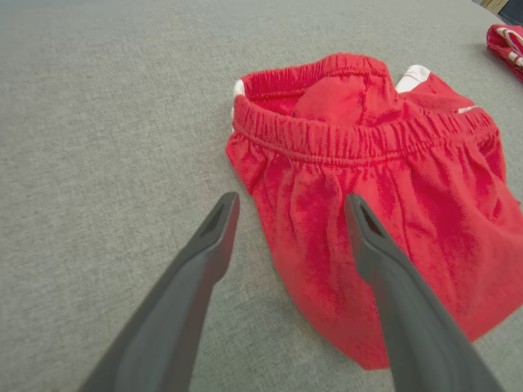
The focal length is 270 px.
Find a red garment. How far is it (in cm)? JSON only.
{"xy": [336, 136], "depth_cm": 11.6}
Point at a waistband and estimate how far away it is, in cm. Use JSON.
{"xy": [308, 139], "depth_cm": 11.8}
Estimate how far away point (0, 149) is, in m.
0.137
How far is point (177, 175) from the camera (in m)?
0.153
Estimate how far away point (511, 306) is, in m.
0.118
